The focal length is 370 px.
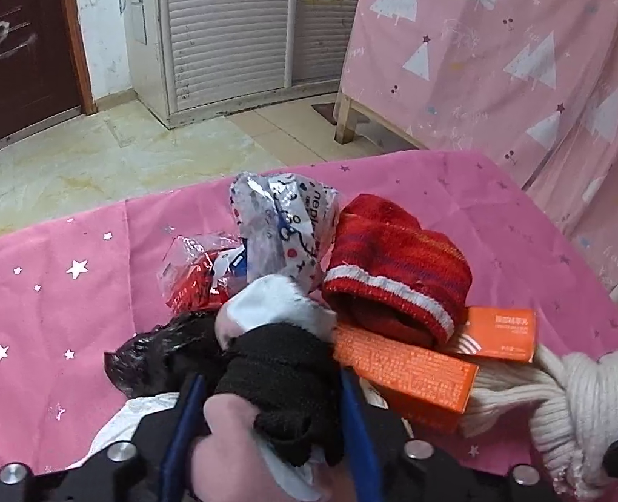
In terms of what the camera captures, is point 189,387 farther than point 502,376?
No

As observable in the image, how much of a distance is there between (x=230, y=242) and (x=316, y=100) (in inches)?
86.53

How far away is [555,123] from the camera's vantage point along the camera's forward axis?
99.6cm

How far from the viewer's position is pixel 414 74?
132.8 cm

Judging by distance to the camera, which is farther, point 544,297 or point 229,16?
point 229,16

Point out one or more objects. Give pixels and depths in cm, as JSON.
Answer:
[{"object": "crumpled black plastic bag", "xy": [158, 354], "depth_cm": 12.7}, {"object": "red striped knit sock", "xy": [394, 275], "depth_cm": 15.2}]

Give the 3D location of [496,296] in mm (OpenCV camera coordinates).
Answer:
(129, 28, 231)

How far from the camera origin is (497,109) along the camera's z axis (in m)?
1.153

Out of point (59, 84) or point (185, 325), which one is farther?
point (59, 84)

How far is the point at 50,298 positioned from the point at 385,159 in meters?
0.285

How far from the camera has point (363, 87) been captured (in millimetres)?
1533

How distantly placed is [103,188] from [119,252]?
146.1 cm

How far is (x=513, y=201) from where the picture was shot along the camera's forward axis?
1.038 ft

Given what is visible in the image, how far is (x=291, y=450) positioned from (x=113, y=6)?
237.8 centimetres

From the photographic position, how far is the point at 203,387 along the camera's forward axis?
101mm

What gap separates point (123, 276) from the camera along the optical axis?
0.663 feet

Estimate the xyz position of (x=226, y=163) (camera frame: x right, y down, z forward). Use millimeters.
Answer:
(-358, -394, 1605)

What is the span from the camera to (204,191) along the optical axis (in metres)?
0.262
